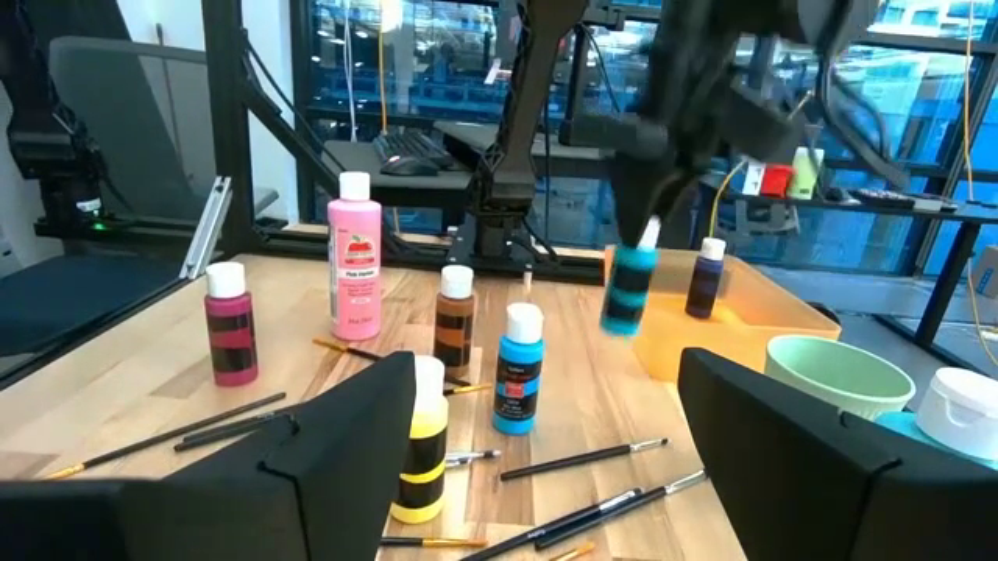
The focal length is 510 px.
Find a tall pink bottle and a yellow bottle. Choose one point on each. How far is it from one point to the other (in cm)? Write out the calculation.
Tall pink bottle: at (354, 211), depth ≈ 46.5 cm
Yellow bottle: at (417, 505), depth ≈ 29.8 cm
Offset in the image plane ≈ 21.5 cm
Depth offset = 46.5 - 29.8 = 16.7 cm
Distance = sqrt(offset in the image plane^2 + depth offset^2) = sqrt(21.5^2 + 16.7^2) = 27.2 cm
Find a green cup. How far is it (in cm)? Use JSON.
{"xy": [819, 365], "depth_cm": 35.1}
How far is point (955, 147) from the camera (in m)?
3.438
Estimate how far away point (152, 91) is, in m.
1.519
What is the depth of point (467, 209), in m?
0.719
